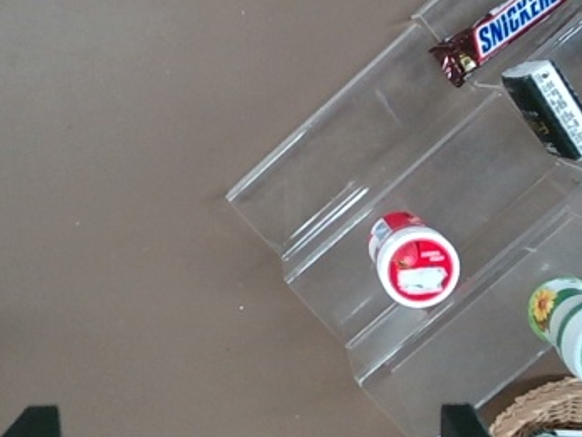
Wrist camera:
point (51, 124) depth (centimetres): 61.1
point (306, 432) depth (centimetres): 66.4
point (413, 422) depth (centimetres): 55.7
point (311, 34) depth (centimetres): 58.9
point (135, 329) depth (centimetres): 64.8
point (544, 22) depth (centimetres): 55.8
